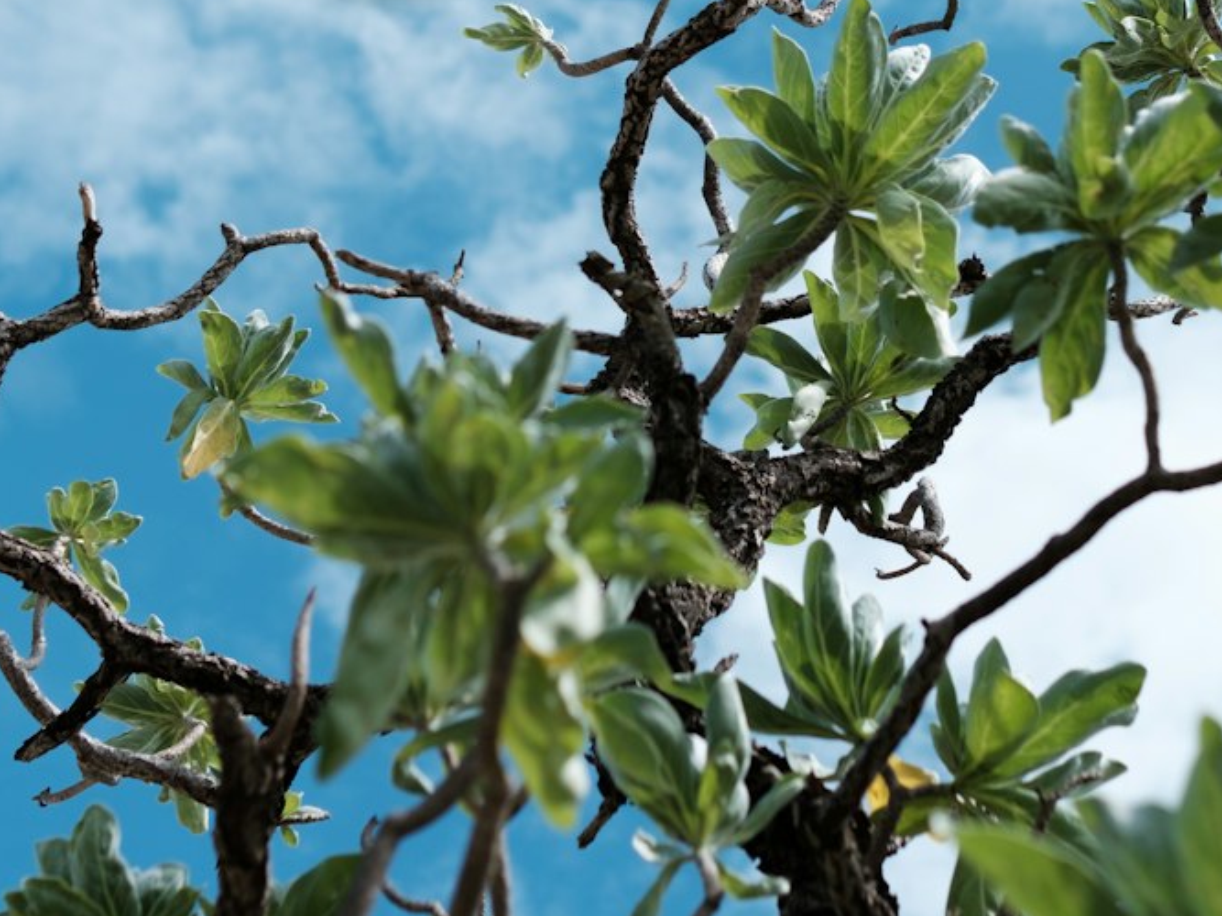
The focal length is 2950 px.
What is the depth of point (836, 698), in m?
1.545
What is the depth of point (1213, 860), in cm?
100.8
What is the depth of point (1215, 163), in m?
1.494
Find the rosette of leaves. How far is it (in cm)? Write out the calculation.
Location: (480, 535)
Opposite edges: (327, 299), (585, 783)
Size in the image = √((585 - 327)² + (783 - 299)²) = 548 px
Actual size ≈ 21.7 cm
Depth = focal length · actual size / size in the image = 2950 · 21.7 / 548 = 116.8 cm
